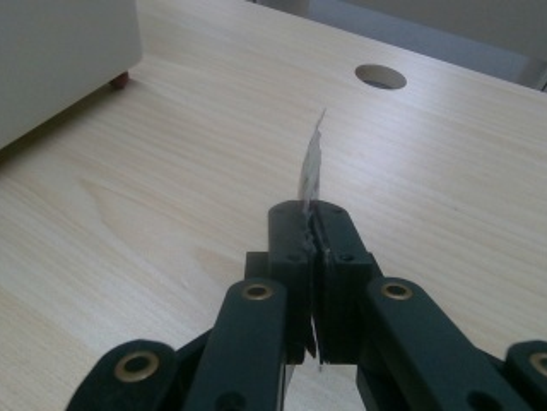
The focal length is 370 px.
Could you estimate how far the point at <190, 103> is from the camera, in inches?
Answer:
~11.1 inches
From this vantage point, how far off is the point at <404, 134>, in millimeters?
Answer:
~287 millimeters
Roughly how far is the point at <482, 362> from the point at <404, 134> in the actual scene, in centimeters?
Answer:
~25.6 centimeters
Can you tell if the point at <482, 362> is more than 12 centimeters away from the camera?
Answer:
No
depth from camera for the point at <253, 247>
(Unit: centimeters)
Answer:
~19.7 centimeters
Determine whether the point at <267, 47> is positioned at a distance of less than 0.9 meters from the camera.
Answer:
Yes
